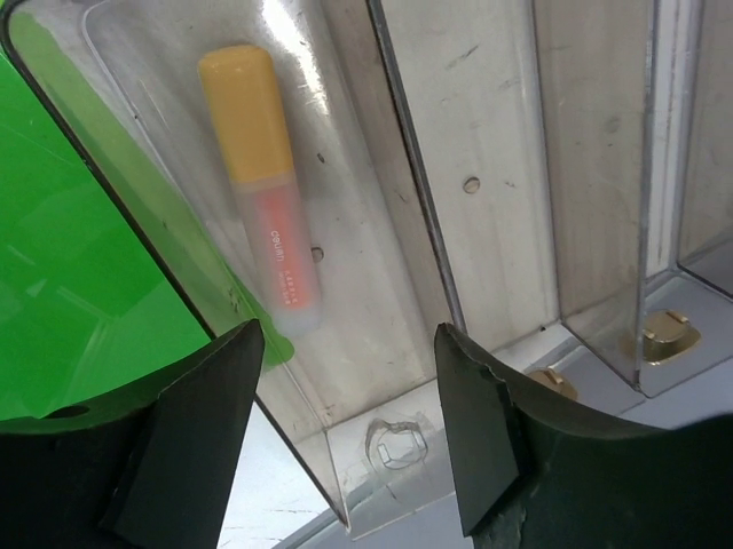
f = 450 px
Guess how far the point at (x=243, y=77) is from the lens.

5.6in.

distance camera the point at (x=294, y=151)

6.9in.

how far away is the point at (x=63, y=18) from the camera in this shot

5.4in.

How far is the point at (x=548, y=159) from where the picture was taken?

8.3in.

How long would a straight line from the point at (x=467, y=219) to the point at (x=294, y=151) be?

3.5in.

